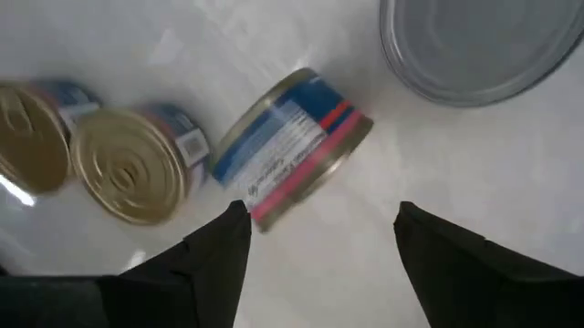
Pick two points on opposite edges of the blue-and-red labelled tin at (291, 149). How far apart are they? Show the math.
Real size: about 4.5 cm
Opposite edges: (250, 108), (322, 181)
Size in pixels = sqrt((322 - 250)^2 + (181 - 108)^2) = 103 px
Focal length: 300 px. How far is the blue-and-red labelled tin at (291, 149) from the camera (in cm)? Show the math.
Depth = focal length * real size / size in pixels = 300 * 4.5 / 103 = 13.1 cm
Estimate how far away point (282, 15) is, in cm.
17.9
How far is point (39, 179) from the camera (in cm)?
21.7
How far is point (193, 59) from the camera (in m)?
0.202
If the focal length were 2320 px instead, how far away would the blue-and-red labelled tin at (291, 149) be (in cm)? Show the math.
Depth = focal length * real size / size in pixels = 2320 * 4.5 / 103 = 101.4 cm
